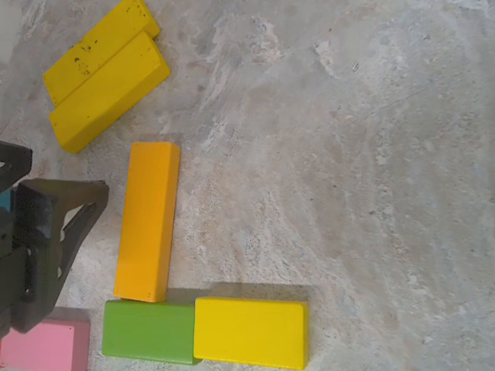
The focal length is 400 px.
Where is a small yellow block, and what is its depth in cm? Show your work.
Location: (129, 20)
Opposite edges: (45, 84), (148, 10)
Apparent size = sqrt((148 - 45)**2 + (84 - 10)**2) = 127 px
True size ~ 9.2 cm
Depth = focal length * true size / apparent size = 400 * 9.2 / 127 = 29.0 cm
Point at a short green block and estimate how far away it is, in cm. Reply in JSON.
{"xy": [148, 331], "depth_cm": 23.1}
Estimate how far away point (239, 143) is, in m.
0.247
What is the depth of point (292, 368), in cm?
20.0
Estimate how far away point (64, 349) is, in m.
0.250
